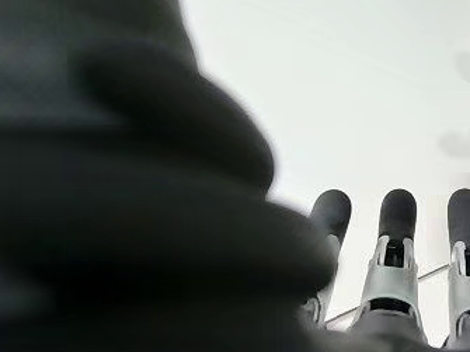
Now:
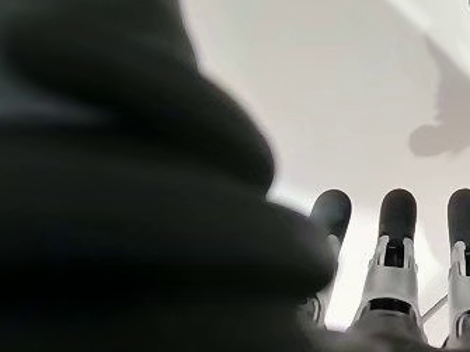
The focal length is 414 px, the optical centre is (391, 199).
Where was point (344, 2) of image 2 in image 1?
out of view
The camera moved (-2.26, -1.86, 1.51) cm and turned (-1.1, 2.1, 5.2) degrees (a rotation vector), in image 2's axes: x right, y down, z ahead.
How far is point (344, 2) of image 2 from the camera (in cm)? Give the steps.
In image 1: out of view, so can't triangulate
Depth ≈ 29.4 cm
